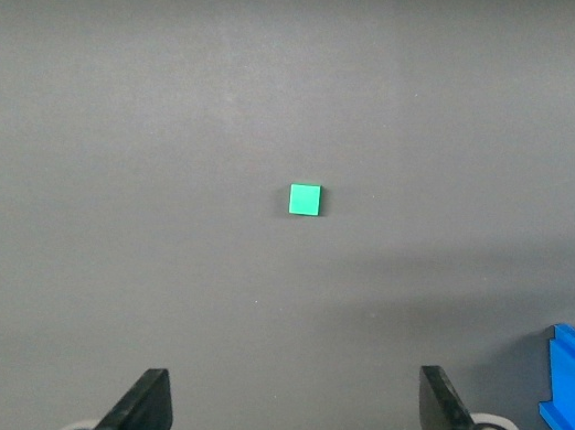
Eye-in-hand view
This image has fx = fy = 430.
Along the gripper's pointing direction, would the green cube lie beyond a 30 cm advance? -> yes
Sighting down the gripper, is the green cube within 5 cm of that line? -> no
